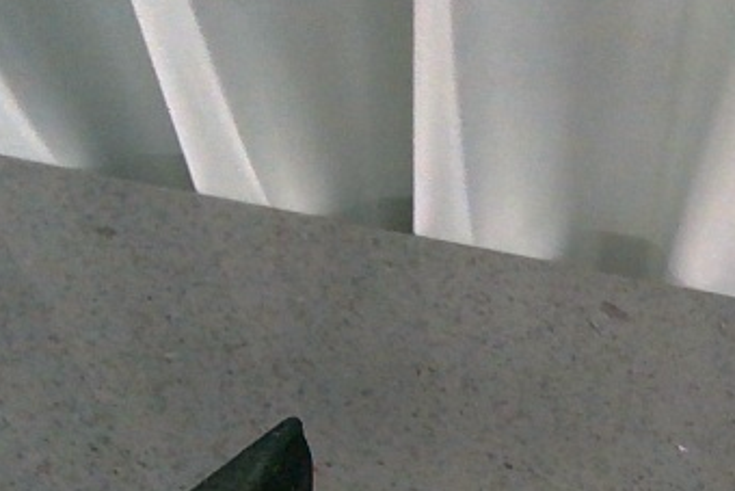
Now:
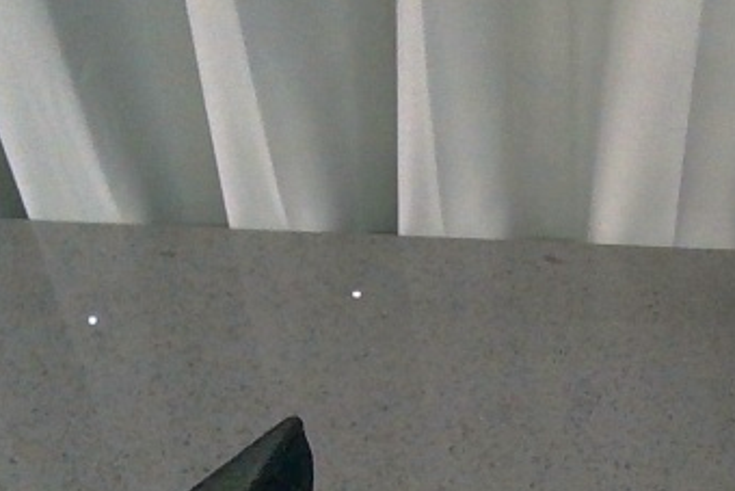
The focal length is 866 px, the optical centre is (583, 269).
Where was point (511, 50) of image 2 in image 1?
[589, 26]
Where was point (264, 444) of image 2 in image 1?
on the gripper
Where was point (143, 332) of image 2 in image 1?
[44, 375]
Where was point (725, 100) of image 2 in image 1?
out of view
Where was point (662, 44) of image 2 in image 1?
out of view
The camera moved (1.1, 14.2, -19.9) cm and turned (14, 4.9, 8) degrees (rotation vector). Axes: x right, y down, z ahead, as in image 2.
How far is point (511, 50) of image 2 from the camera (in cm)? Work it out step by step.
Match in image 1: (589, 26)
Lens distortion: small
With the camera's turn undone = (589, 26) rotated by (-14, -4.9, -8) degrees = (497, 249)
Disparity in y = 249 − 50 = 199 px
Pixels from centre = 249 − 269 = -20 px
Depth = (focal length × move down − pixels from centre × move ahead) ÷ disparity = (866 × 14.2 − (-20) × (-19.9)) ÷ 199 = (12297.2 − 398) ÷ 199 = 11899.2 ÷ 199 = 59.8 cm
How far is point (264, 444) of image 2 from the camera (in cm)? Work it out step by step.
Match in image 1: it moves with the camera, so can't triangulate
Depth by eye ≈ 9.1 cm
